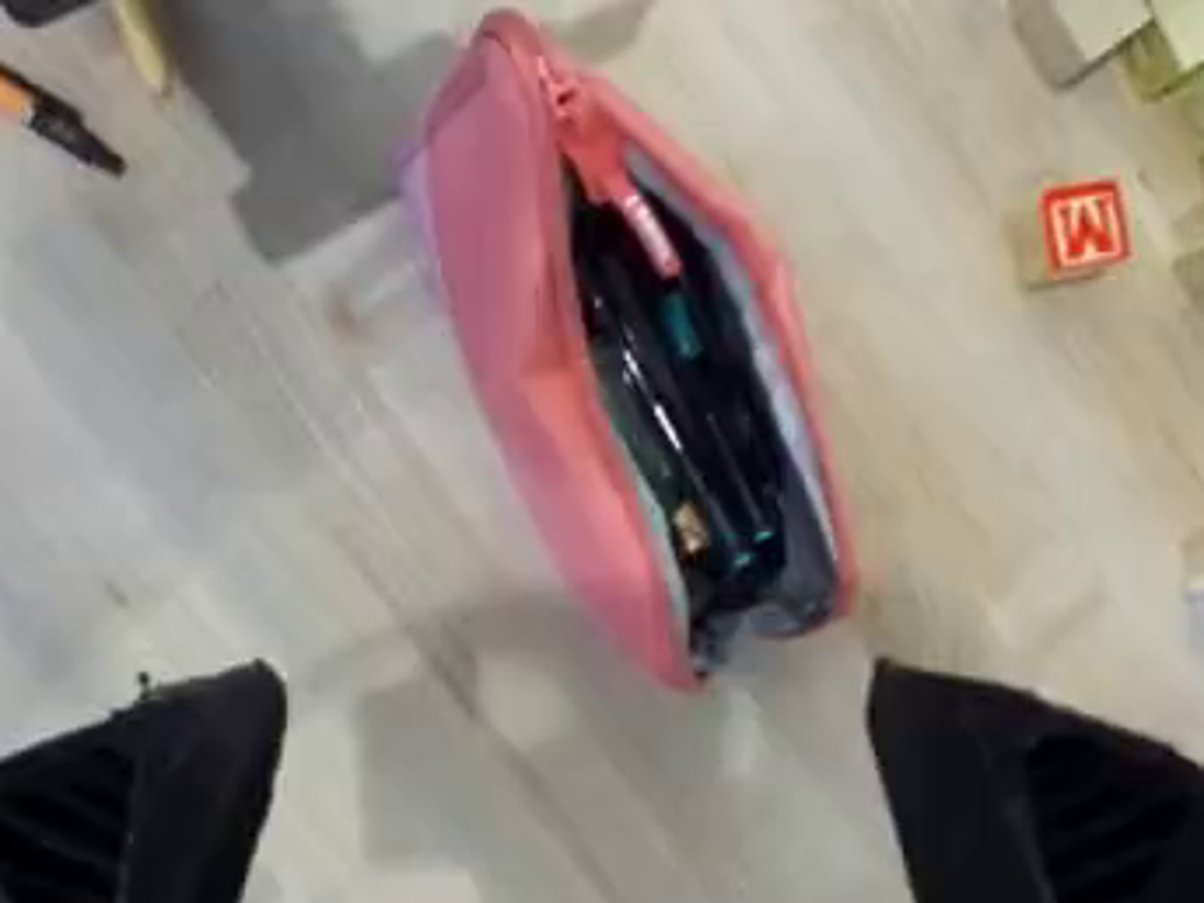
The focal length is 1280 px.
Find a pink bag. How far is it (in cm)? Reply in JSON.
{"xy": [526, 117], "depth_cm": 37.6}
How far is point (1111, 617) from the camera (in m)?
0.498
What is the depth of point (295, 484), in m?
0.469
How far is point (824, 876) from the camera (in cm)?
49.5
